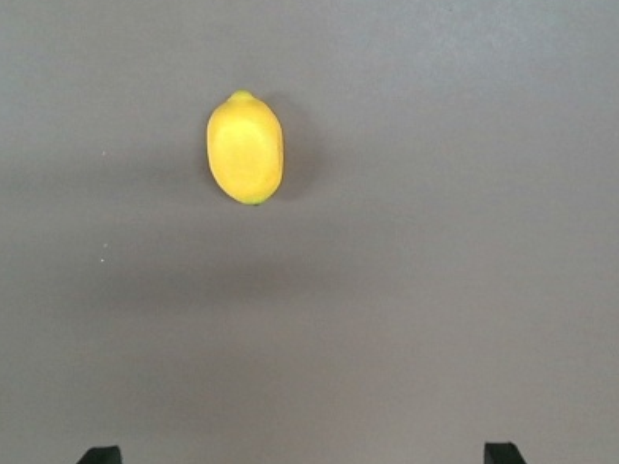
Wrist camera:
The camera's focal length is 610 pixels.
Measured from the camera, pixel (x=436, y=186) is 0.536m away.
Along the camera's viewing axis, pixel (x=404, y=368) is 0.580m out.
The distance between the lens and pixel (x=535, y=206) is 0.533m.
